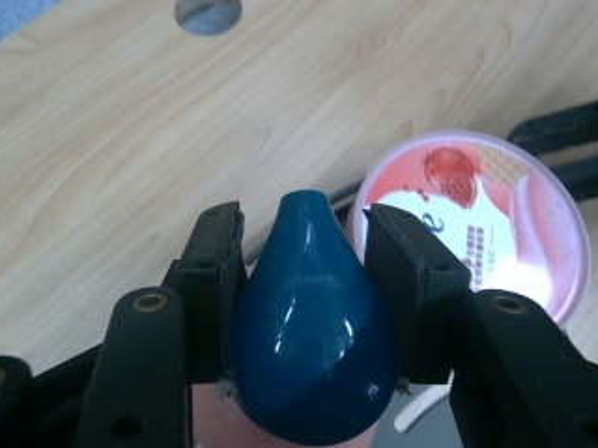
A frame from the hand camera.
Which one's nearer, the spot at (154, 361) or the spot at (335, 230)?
The closer one is the spot at (154, 361).
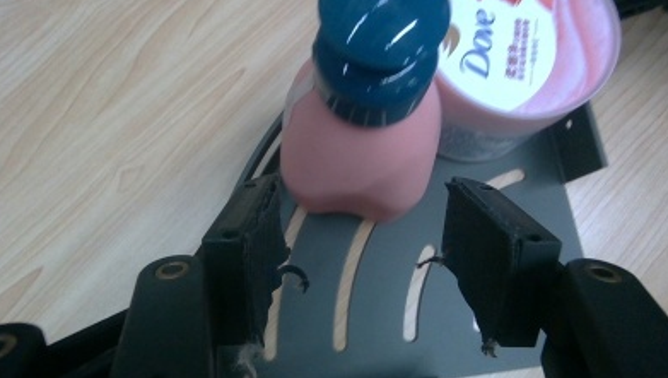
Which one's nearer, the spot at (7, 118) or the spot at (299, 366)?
The closer one is the spot at (299, 366).
